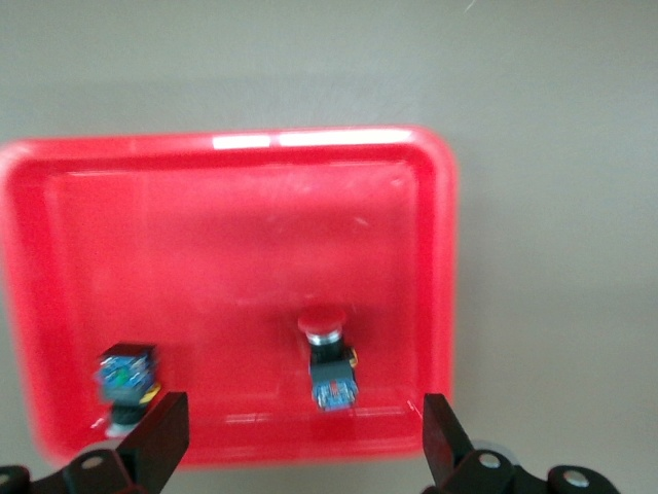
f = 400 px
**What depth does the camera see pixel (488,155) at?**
0.307 m

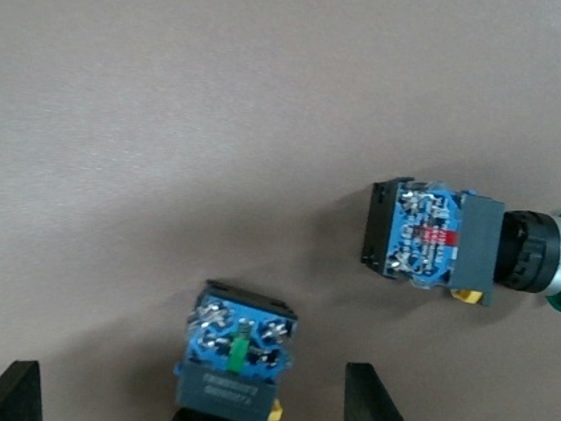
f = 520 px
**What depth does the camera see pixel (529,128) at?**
0.216 m

